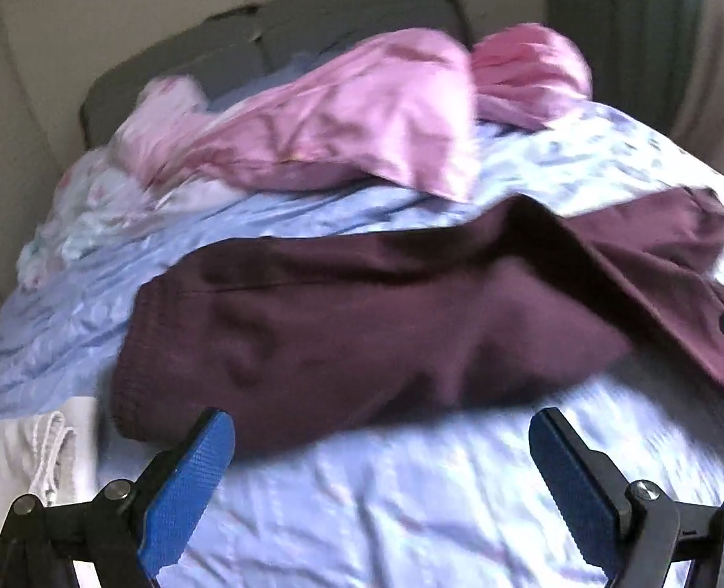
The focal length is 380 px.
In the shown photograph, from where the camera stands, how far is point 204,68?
1357 millimetres

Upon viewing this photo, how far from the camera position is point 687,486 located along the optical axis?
21.0 cm

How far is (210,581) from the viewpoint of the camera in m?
0.237

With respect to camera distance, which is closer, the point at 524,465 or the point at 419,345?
the point at 524,465

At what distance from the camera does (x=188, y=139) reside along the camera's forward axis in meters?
0.691

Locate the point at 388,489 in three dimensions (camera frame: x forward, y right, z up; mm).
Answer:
(277, 20, -156)

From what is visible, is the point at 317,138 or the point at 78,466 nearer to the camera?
the point at 78,466

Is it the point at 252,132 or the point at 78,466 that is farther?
the point at 252,132

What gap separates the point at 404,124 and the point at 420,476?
1.527ft

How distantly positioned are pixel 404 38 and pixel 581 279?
622 millimetres

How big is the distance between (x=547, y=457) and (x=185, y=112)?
113.5 centimetres

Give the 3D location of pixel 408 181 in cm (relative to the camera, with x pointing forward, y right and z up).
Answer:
(52.3, 6.5, 16.0)

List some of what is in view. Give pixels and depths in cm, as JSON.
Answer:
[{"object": "pants", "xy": [360, 331], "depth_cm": 35.4}, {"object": "bed", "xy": [386, 535], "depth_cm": 25.3}]

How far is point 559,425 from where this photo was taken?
0.092 meters

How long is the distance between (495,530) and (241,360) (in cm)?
27.0

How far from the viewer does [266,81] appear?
1.384 m

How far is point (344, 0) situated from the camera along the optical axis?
1363 millimetres

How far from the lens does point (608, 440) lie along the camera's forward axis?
0.263 m
